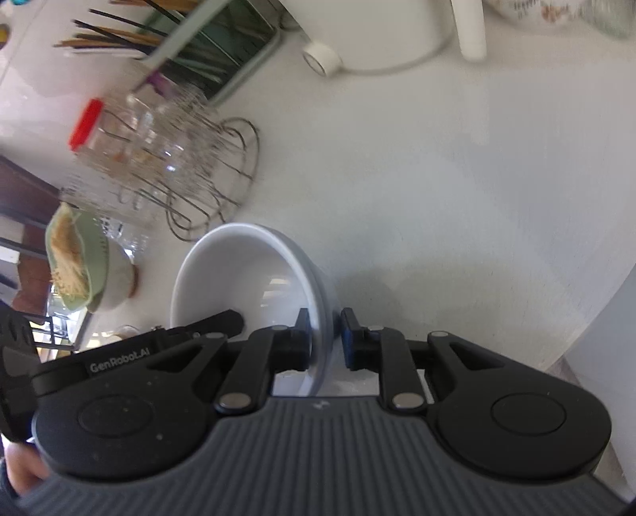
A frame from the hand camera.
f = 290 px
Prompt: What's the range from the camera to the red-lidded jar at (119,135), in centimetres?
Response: About 27.2 cm.

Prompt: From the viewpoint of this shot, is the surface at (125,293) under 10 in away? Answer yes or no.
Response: No.

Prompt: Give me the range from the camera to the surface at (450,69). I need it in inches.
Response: About 9.1 in.

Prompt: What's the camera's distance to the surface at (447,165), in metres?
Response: About 0.214 m.

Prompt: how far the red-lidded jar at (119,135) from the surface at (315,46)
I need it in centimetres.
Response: About 24.6 cm.

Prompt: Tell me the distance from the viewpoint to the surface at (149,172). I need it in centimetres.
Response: About 30.6 cm.

